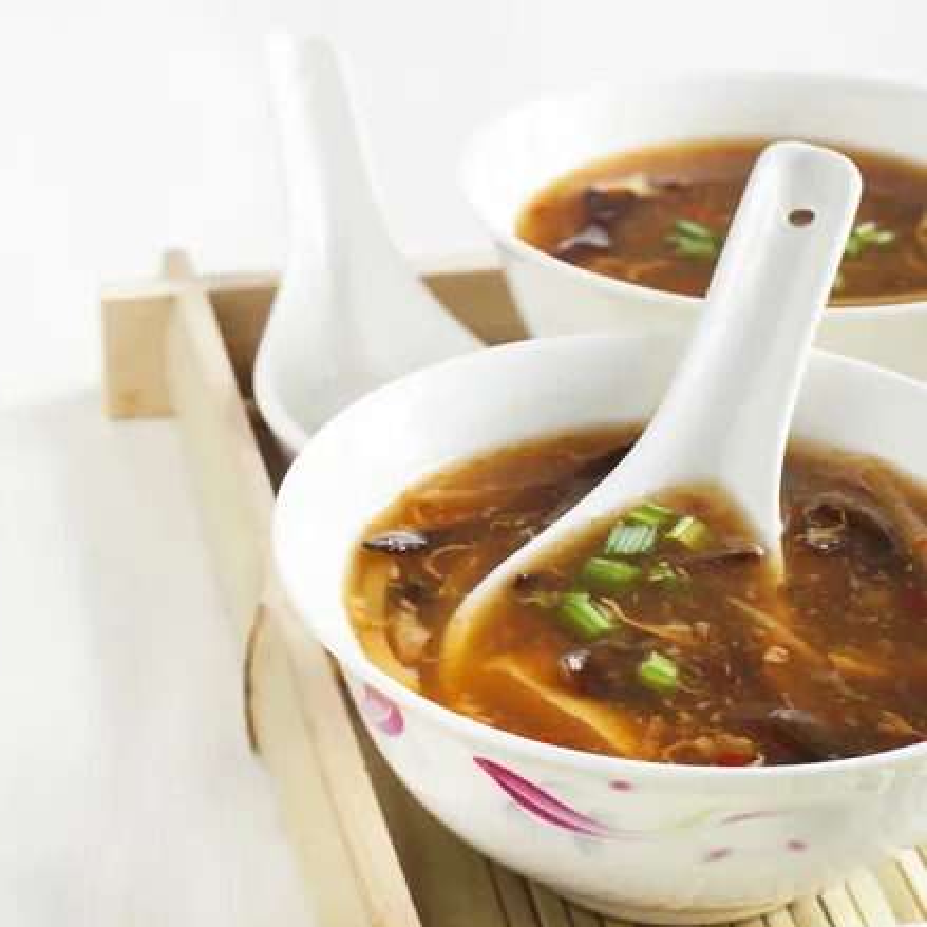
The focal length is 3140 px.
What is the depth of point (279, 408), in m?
0.642
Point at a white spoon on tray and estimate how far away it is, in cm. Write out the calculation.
Position in the image: (725, 370)
Edges: (455, 678), (856, 172)
Size in pixels = √((856 - 455)² + (678 - 172)²) = 646 px
Real size ≈ 11.5 cm
Depth = focal length · real size / size in pixels = 3140 · 11.5 / 646 = 55.9 cm
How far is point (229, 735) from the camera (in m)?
0.606
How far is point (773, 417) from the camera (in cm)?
55.6
